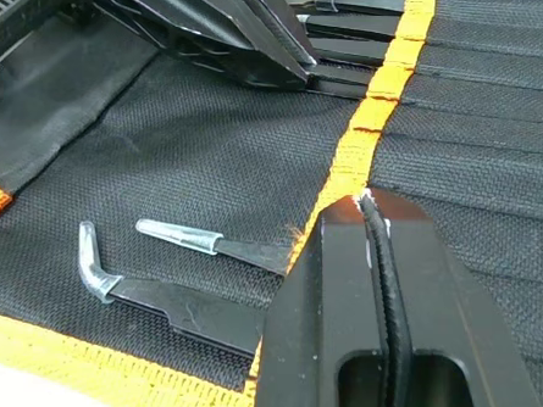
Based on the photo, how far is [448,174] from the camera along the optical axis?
0.108 m

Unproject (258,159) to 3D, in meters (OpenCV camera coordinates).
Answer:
(-0.003, -0.012, 0.127)

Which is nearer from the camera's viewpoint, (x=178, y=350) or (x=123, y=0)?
(x=178, y=350)

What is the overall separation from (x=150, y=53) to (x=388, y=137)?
0.297 feet

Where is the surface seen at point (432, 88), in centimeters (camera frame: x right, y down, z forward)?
(4.3, -3.1, 12.5)

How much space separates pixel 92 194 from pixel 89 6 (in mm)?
68

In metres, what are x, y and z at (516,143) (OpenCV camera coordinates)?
(0.056, -0.014, 0.105)

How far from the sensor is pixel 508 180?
0.102m

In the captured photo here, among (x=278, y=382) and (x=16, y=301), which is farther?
(x=16, y=301)

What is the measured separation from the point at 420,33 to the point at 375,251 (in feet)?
0.308

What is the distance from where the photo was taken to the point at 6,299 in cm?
11.6

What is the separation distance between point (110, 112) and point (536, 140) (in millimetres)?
123

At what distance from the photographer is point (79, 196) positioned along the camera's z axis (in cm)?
13.4

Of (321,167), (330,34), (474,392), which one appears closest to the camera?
(474,392)

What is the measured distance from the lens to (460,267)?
2.92 inches

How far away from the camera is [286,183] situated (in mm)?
120

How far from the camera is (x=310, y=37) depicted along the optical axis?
15.1 cm

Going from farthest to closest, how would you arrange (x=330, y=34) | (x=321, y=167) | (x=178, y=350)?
1. (x=330, y=34)
2. (x=321, y=167)
3. (x=178, y=350)

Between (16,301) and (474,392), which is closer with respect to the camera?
(474,392)

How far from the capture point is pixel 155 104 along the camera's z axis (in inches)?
6.01

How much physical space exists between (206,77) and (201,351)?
84mm

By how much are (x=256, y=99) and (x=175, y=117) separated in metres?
0.027

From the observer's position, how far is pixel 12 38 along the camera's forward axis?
13.9 centimetres
